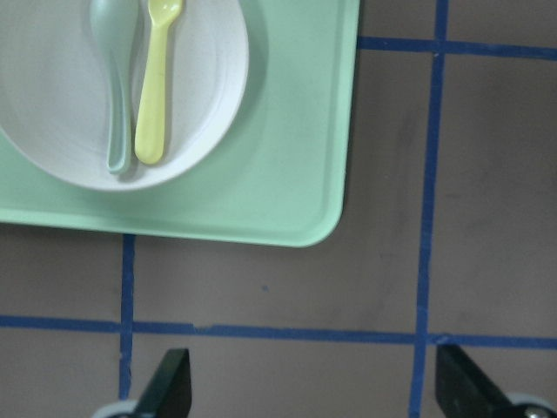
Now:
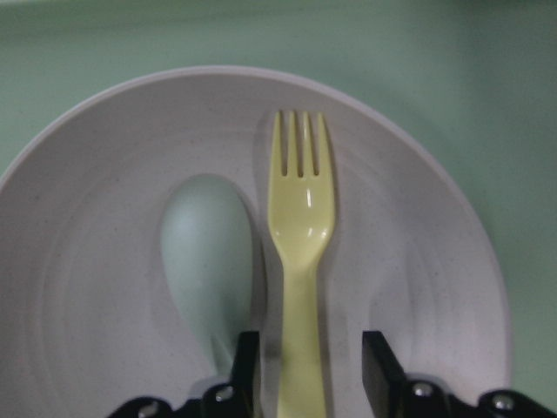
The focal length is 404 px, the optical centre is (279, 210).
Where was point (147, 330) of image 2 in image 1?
[77, 55]
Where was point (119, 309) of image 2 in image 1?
[63, 41]
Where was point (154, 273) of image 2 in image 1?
[85, 23]
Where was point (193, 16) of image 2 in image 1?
out of view
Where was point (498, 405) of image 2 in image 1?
on the gripper
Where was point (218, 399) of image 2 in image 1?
on the gripper
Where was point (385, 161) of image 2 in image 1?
out of view
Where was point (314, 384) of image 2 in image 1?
[159, 86]
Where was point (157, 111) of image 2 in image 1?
out of view
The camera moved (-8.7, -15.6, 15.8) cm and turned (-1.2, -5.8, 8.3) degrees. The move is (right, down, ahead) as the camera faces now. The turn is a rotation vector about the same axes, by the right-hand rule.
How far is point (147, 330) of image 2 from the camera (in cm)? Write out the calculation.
Match in image 1: (77, 55)
Lens distortion: small
Corrected for the turn = (77, 55) rotated by (1.2, 5.8, -8.3) degrees = (105, 79)
Shift in y = 79 − 330 = -251 px
Pixels from centre = 79 − 210 = -131 px
Depth = (focal length × move down − pixels from centre × move ahead) / shift = (404 × (-15.6) − (-131) × 15.8) / (-251) = (-6302.4 − (-2069.8)) / (-251) = -4232.6 / (-251) = 16.9 cm
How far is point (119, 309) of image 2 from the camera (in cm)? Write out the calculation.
Match in image 1: (63, 41)
Lens distortion: small
Corrected for the turn = (63, 41) rotated by (1.2, 5.8, -8.3) degrees = (90, 69)
Shift in y = 69 − 309 = -240 px
Pixels from centre = 69 − 210 = -141 px
Depth = (focal length × move down − pixels from centre × move ahead) / shift = (404 × (-15.6) − (-141) × 15.8) / (-240) = (-6302.4 − (-2227.8)) / (-240) = -4074.6 / (-240) = 17.0 cm
